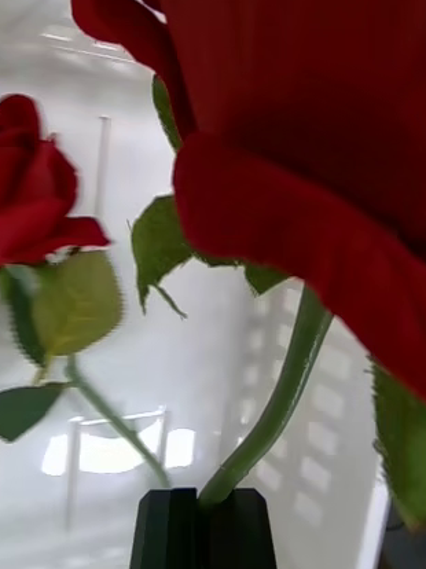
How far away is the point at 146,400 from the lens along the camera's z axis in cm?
34.7

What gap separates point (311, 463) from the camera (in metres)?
0.359

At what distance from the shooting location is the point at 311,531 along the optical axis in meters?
0.360

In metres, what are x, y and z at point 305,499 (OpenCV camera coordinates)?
(0.060, 0.138, 0.364)

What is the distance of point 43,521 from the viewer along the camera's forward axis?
33.3 centimetres

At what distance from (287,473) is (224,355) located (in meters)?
0.090

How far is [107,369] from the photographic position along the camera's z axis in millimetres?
327

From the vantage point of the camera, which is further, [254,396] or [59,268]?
[254,396]

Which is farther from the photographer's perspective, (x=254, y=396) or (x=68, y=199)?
(x=254, y=396)

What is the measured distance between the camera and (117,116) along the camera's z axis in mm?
289

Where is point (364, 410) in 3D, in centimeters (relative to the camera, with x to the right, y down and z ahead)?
(8.7, 7.2, 32.1)

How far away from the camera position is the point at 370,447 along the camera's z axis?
31.9 centimetres

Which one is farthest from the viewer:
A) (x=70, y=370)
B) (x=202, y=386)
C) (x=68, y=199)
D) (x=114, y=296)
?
(x=202, y=386)

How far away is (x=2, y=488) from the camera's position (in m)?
0.313

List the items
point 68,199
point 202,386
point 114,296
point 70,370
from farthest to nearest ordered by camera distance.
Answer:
point 202,386 > point 70,370 > point 114,296 > point 68,199

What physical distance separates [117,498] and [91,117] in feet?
0.780

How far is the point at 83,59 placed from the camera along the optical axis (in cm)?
26.4

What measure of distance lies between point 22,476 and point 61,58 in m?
0.234

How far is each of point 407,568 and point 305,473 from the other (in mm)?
1998

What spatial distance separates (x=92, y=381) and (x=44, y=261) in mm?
105

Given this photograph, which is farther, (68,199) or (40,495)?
(40,495)

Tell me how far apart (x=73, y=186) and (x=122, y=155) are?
0.286ft

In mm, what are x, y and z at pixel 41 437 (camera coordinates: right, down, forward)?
(-99, 88, 317)
